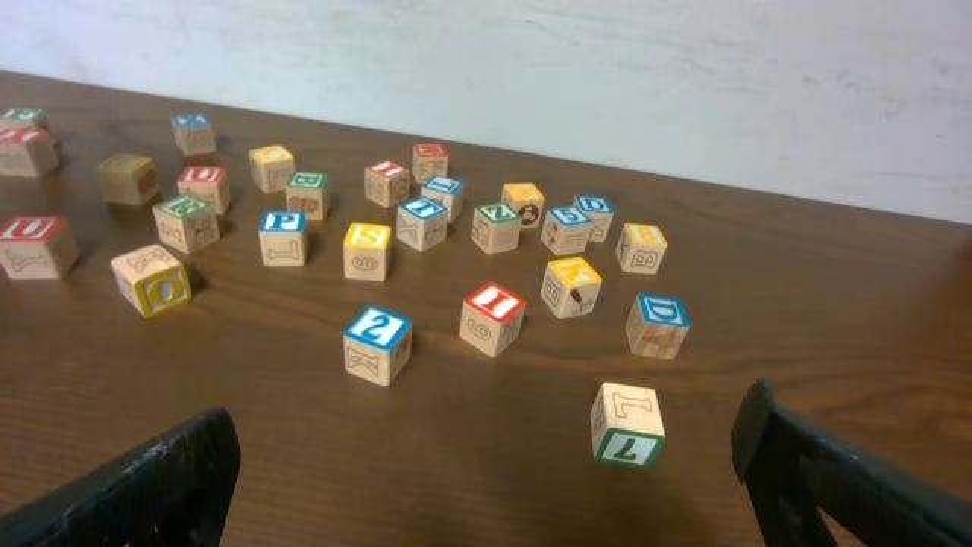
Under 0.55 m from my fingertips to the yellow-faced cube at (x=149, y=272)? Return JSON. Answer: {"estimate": true}
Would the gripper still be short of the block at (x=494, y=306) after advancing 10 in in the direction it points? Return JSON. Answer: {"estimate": false}
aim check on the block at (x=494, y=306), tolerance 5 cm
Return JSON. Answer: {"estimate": false}
